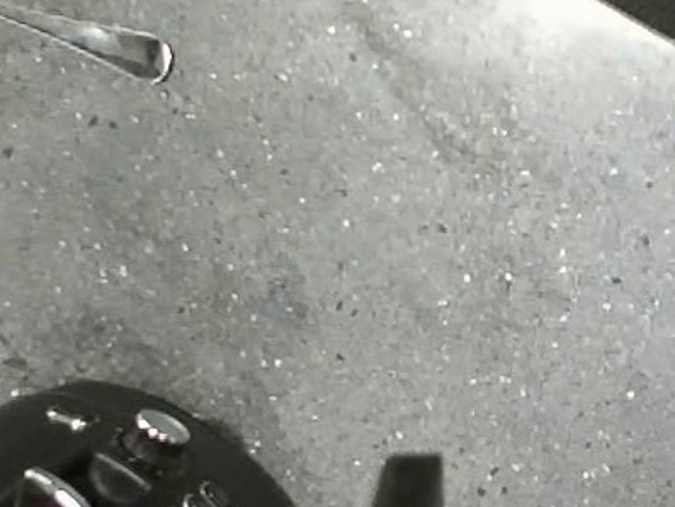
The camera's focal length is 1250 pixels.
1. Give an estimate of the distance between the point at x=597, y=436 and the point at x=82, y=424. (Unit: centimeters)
21.6 cm.
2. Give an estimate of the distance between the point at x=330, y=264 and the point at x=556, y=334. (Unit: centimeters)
10.7 cm.
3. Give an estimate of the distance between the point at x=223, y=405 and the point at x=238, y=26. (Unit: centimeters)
17.1 cm.
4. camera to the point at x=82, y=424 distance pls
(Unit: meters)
0.528 m.
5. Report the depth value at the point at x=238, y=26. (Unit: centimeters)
57.3 cm.
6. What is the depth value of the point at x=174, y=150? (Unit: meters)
0.587 m.
